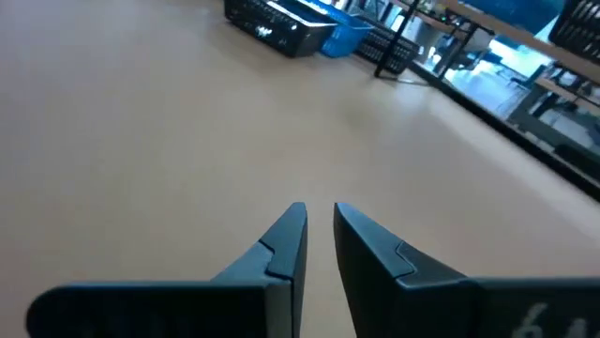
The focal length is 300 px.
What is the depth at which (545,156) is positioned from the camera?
50.9 centimetres

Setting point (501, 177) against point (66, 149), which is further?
point (501, 177)

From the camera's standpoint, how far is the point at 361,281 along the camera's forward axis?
3.08 inches

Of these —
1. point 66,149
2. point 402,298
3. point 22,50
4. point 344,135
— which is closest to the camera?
point 402,298

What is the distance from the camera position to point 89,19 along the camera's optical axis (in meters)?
0.301

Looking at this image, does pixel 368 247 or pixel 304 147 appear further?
pixel 304 147

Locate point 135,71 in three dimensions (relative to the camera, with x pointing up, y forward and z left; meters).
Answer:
(0.084, 0.258, 0.139)

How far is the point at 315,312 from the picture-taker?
15.2 cm

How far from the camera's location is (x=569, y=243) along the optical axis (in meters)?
0.313

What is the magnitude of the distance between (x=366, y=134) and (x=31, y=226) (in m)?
0.285

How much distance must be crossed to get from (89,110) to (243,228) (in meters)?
0.134

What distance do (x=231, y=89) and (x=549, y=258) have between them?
1.103ft

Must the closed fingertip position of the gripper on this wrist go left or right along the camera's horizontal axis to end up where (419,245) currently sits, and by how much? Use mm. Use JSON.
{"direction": "right", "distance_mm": 78}

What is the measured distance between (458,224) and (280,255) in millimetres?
246

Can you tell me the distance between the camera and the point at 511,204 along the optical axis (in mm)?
337

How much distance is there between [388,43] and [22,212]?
55.8 cm

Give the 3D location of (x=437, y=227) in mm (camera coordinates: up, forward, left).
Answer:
(-47, 248, -114)

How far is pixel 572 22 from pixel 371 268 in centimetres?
42.4

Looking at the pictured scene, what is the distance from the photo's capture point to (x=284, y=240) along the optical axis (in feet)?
0.244

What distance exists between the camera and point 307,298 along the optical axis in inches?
6.16

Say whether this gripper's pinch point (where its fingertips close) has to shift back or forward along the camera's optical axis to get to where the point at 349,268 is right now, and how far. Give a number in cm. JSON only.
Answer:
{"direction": "back", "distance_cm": 2.1}

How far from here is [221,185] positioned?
195mm

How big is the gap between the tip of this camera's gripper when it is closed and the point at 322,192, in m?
0.118

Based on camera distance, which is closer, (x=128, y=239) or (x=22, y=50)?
(x=128, y=239)

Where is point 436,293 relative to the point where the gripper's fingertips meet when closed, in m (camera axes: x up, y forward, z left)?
(-0.001, -0.062, -0.011)

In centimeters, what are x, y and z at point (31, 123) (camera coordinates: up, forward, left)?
(2.7, 17.7, 15.6)

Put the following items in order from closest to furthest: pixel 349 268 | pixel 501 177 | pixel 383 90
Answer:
pixel 349 268, pixel 501 177, pixel 383 90
